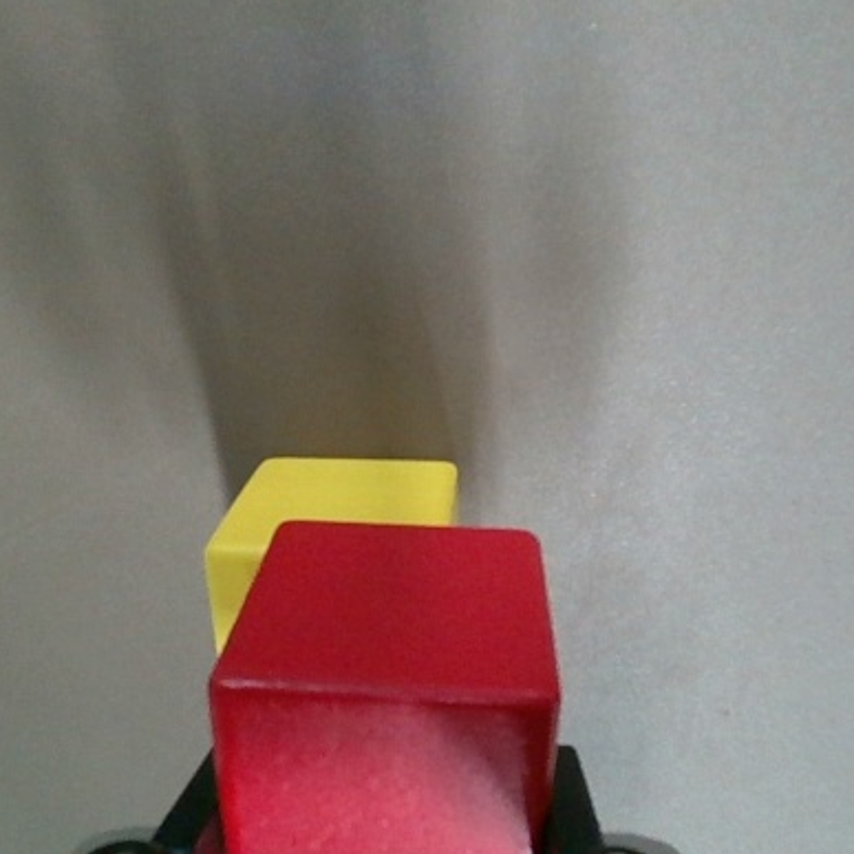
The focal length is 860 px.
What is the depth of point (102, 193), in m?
0.192
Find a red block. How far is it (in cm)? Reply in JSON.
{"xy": [387, 727], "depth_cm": 12.0}
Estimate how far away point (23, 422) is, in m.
0.217
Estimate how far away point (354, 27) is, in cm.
17.5
